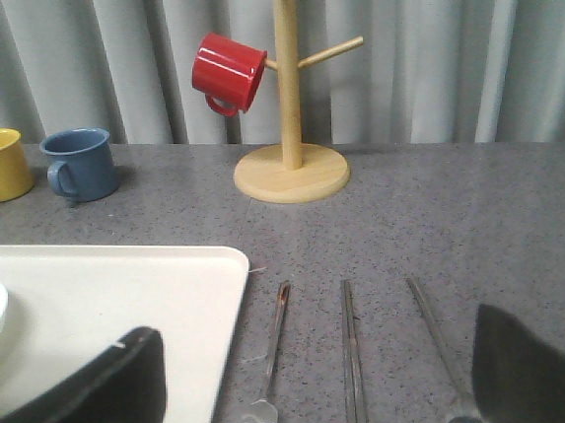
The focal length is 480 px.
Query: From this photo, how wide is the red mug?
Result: 7.4 centimeters
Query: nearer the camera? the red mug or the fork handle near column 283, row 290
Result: The fork handle
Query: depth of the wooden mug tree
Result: 61.6 centimeters
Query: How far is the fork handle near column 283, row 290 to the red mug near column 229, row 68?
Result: 26.5 centimeters
